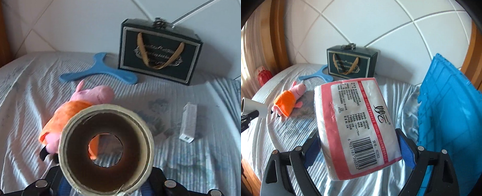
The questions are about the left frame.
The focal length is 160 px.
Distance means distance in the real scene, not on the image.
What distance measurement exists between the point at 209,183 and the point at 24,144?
43.0 cm

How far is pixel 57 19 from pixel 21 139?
53.0 centimetres

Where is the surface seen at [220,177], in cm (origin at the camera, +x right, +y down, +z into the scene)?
(24.2, 17.6, 28.7)

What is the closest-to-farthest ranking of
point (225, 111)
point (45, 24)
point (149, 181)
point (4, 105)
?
point (149, 181) < point (4, 105) < point (225, 111) < point (45, 24)

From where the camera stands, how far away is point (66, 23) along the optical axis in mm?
612

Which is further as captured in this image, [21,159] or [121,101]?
[121,101]

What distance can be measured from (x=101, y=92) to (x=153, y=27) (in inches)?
11.28

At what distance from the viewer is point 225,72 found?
67.1 cm

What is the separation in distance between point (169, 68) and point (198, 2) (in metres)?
0.32

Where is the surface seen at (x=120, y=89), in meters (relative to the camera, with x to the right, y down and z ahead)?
(0.002, -0.026, 0.498)

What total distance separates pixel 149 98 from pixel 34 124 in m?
0.33

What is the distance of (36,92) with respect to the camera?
448 mm

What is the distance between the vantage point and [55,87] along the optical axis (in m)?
0.48

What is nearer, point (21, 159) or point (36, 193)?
point (36, 193)

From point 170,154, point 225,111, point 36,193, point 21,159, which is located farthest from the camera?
point 225,111

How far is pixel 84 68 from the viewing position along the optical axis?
0.58 metres

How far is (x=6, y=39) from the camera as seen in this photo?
0.59 metres

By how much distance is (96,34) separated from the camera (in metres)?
0.64

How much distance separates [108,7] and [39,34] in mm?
345

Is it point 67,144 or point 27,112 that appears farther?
point 27,112

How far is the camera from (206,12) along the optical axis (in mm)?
523

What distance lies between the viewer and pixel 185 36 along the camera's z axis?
0.46 meters

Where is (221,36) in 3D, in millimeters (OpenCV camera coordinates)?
(455, -279, 569)
